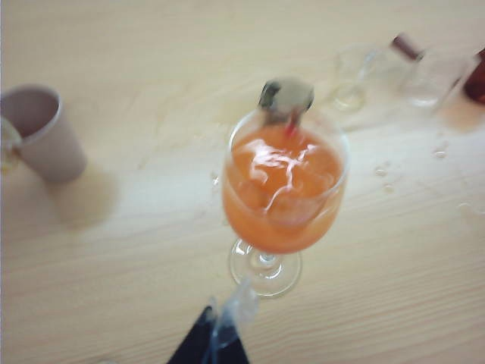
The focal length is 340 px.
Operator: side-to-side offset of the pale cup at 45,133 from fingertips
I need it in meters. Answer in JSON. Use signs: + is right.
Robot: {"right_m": -0.183}
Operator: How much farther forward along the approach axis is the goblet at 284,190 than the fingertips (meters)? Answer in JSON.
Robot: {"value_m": 0.102}
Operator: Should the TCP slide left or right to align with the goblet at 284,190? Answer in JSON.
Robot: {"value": "right"}
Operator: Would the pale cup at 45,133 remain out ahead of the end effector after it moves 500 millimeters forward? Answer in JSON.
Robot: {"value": false}
